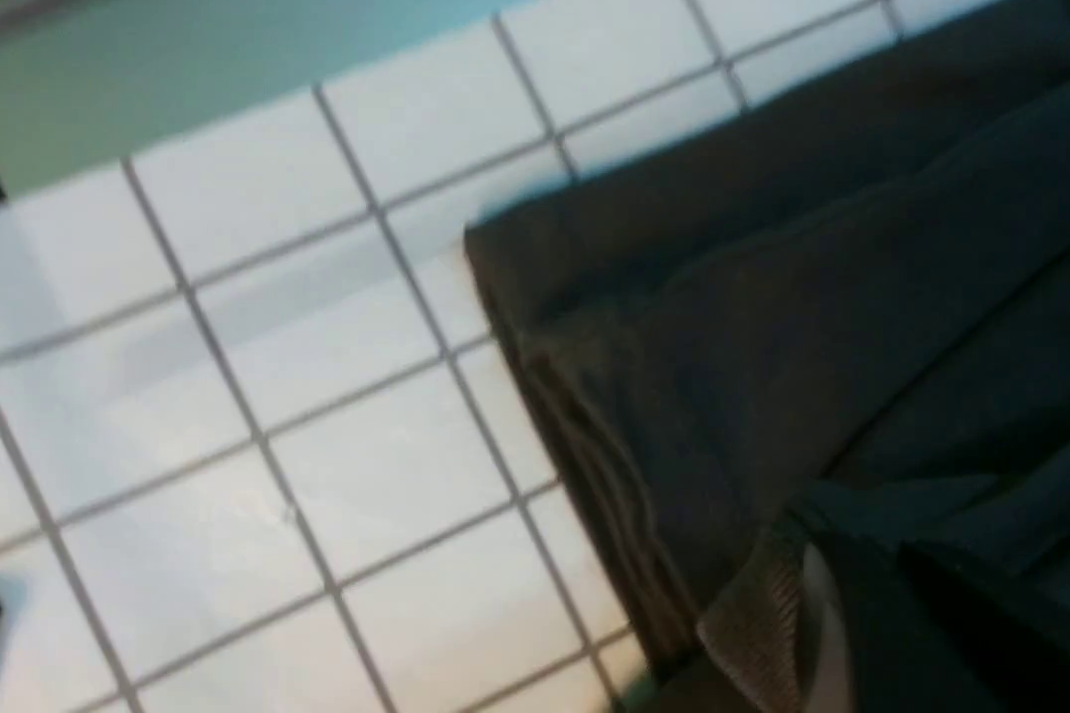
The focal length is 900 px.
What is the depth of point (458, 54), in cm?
21.9
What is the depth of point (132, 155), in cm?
20.9
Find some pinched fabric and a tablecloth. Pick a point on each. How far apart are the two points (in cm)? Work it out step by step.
Pinched fabric: pixel (856, 325), depth ≈ 22.1 cm
Tablecloth: pixel (735, 302), depth ≈ 21.6 cm
Offset in the image plane ≈ 3.1 cm
Depth offset = 22.1 - 21.6 = 0.5 cm
Distance = √(offset in the image plane² + depth offset²) = √(3.1² + 0.5²) = 3.1 cm
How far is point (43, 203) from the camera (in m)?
0.21
